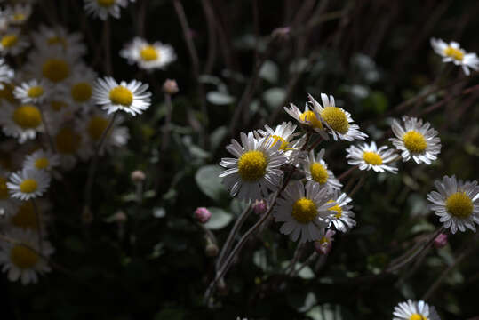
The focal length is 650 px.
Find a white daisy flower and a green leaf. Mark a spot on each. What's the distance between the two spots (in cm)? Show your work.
White daisy flower: at (252, 167), depth ≈ 21.9 cm
Green leaf: at (211, 181), depth ≈ 30.9 cm
Gap across the image ≈ 2.0 cm
Depth gap = 30.9 − 21.9 = 9.0 cm
Total distance = √(gap across the image² + depth gap²) = √(2.0² + 9.0²) = 9.2 cm
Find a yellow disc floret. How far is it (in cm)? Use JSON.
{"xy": [252, 165], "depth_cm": 21.8}
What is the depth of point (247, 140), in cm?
22.2
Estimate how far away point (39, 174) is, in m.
0.26
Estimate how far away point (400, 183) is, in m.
0.37
